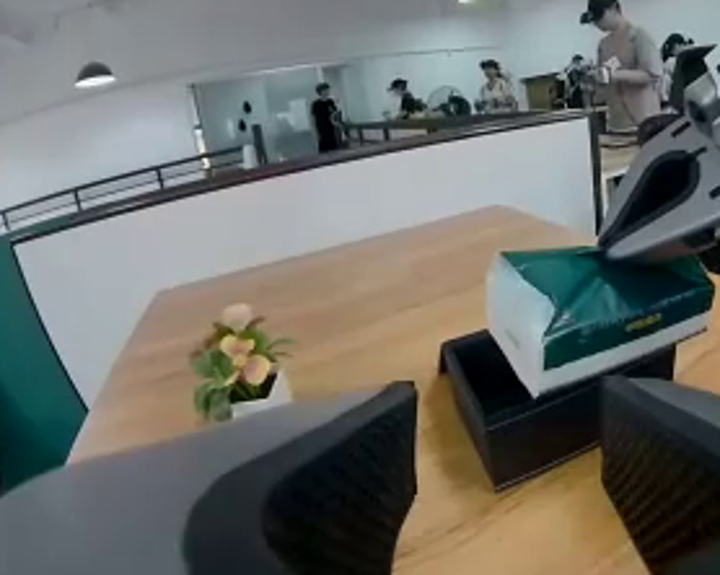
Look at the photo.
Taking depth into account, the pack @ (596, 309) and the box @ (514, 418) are 13 cm apart.
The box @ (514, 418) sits 31 cm from the camera.
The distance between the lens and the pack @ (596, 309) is 21 cm.
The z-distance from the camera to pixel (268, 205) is 106 cm.
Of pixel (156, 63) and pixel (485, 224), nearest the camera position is pixel (485, 224).
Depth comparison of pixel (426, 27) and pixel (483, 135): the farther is pixel (426, 27).
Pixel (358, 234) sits 114 cm from the camera.
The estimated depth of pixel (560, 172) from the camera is 119 cm.
